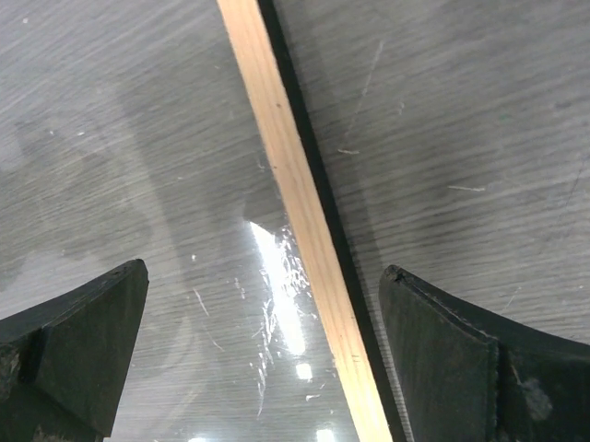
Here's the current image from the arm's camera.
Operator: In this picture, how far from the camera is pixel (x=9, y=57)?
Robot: Seen from the camera, pixel (x=9, y=57) lies at a depth of 0.21 meters.
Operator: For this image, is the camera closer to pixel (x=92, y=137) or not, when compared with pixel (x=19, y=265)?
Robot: yes
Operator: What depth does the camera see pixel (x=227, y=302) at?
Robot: The depth of pixel (x=227, y=302) is 0.20 meters.
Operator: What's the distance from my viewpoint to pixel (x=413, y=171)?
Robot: The estimated depth of pixel (x=413, y=171) from the camera is 0.16 meters.
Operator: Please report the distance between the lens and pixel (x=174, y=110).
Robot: Looking through the camera, pixel (x=174, y=110) is about 0.18 meters away.
